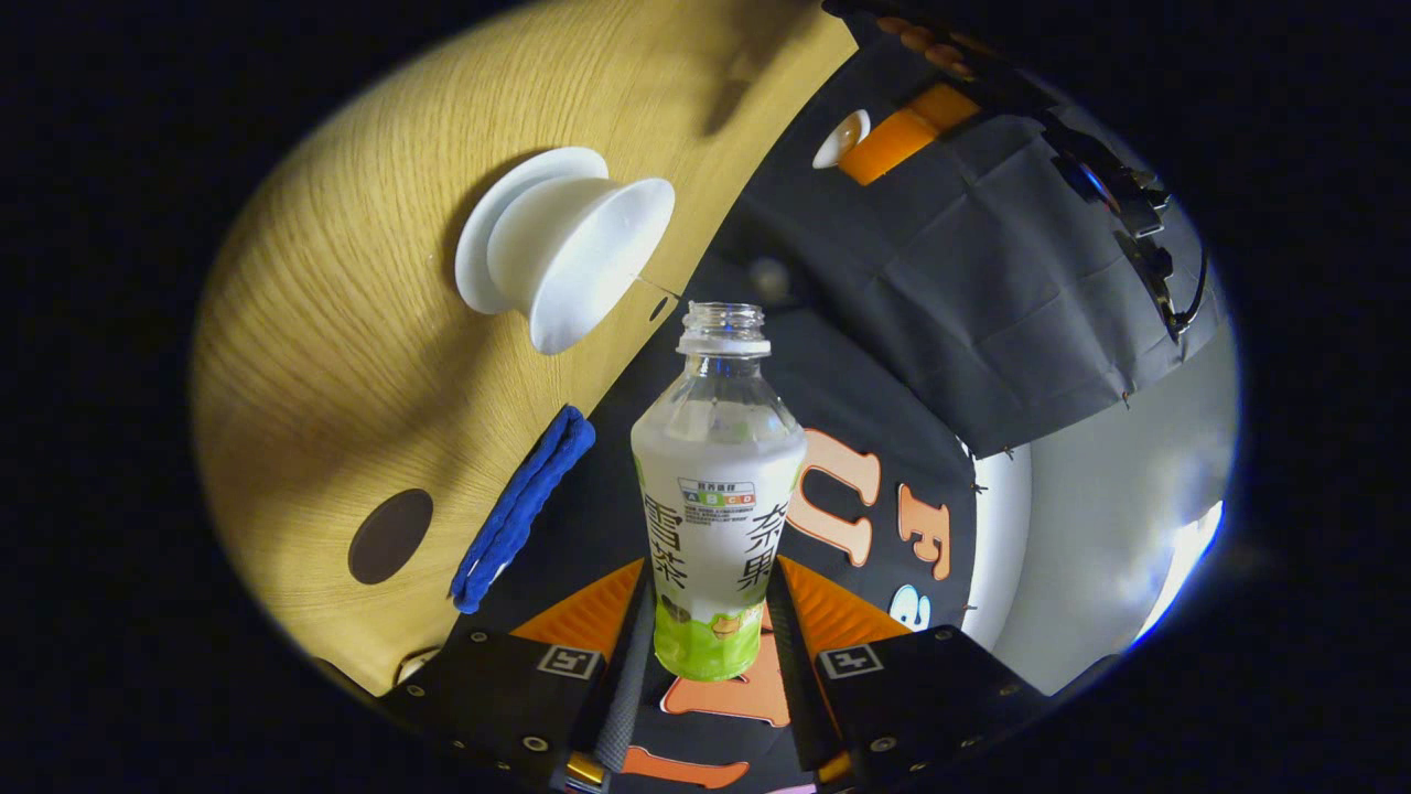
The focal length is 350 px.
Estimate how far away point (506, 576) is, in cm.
40.7
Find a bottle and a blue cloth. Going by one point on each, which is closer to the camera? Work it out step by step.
Bottle: at (718, 433), depth ≈ 9.0 cm
Blue cloth: at (570, 437), depth ≈ 38.6 cm
Depths: 9.0 < 38.6
Closer to the camera: bottle
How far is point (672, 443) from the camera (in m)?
0.09
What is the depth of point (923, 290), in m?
0.81
